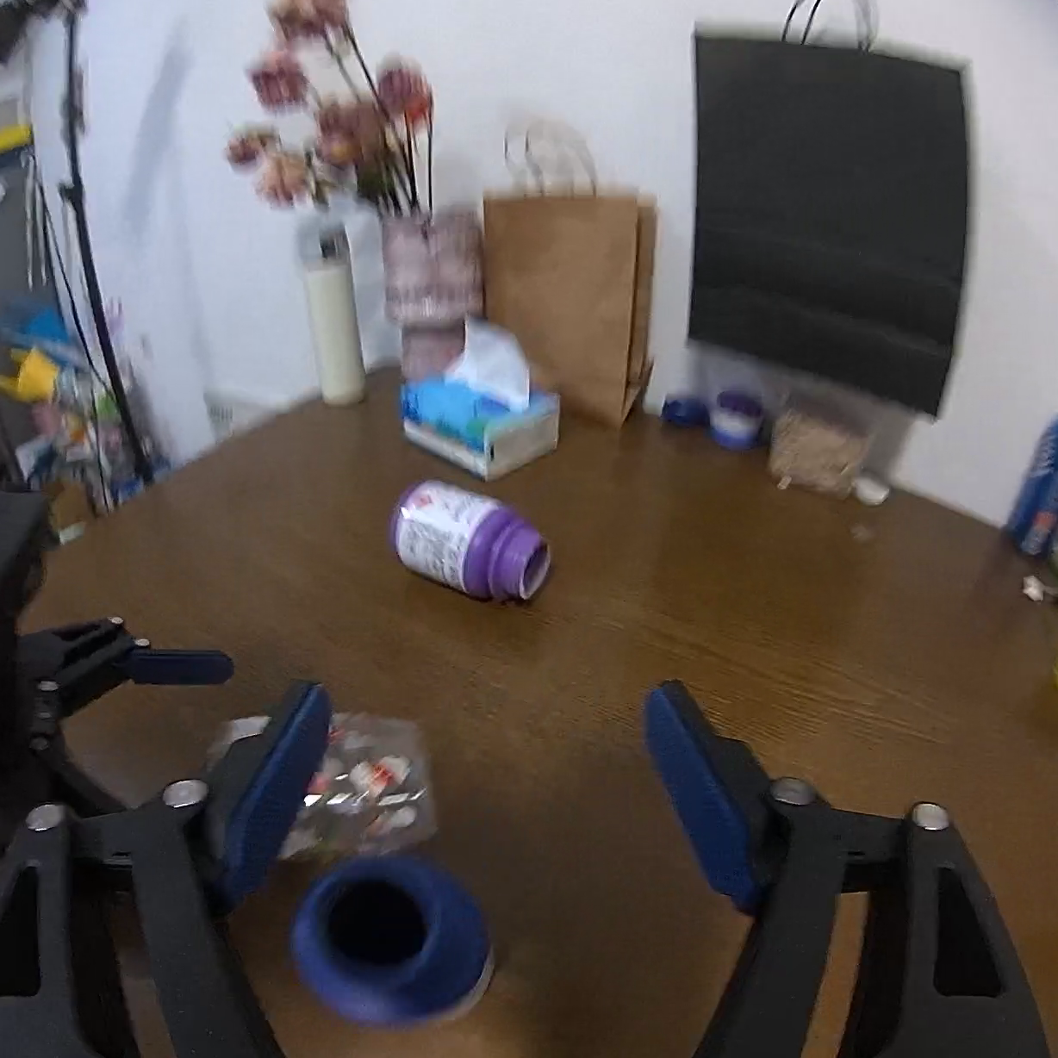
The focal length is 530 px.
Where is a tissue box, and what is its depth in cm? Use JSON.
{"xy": [464, 426], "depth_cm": 48.1}
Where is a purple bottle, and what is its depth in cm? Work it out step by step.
Location: (469, 544)
Edges: (394, 510), (546, 575)
Span in the image = sqrt((546 - 394)**2 + (575 - 510)**2) = 165 px
True span ~ 11.2 cm
Distance from the camera = focal length * true span / span in the image = 530 * 11.2 / 165 = 36.0 cm
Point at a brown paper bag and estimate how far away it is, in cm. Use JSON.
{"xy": [570, 259], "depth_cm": 52.6}
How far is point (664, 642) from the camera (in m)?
0.328
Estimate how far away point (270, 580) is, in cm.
39.0
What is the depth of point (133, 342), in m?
1.403
